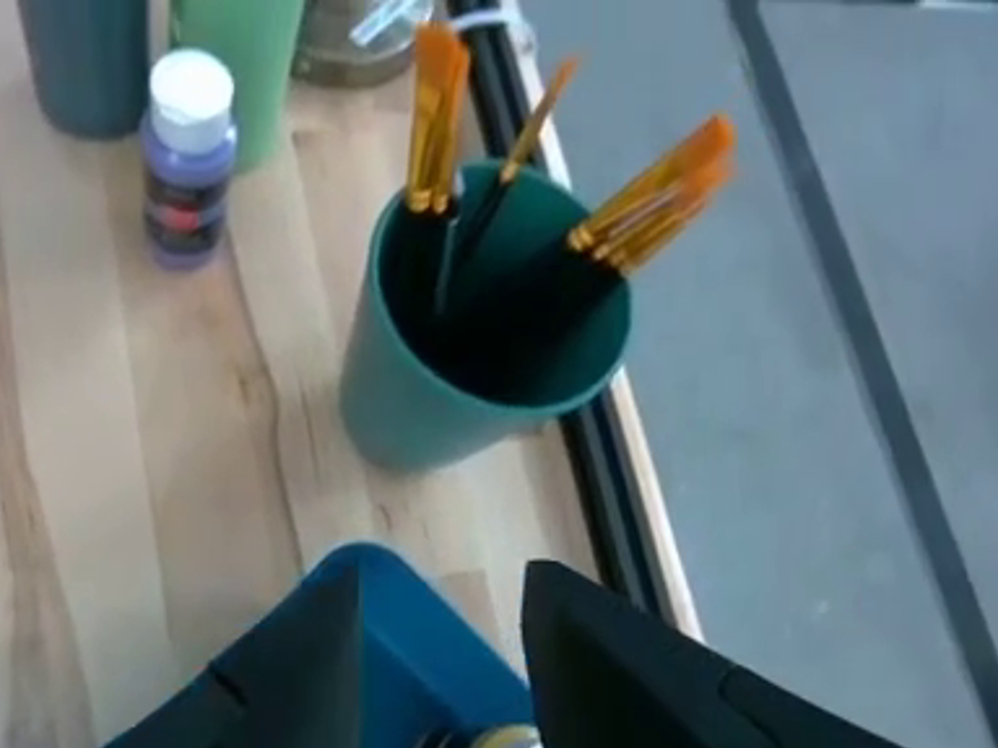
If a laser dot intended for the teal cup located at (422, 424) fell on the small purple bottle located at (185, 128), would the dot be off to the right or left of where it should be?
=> left
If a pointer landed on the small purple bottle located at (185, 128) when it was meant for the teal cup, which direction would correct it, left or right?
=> right
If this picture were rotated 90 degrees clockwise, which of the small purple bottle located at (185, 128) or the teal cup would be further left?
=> the teal cup
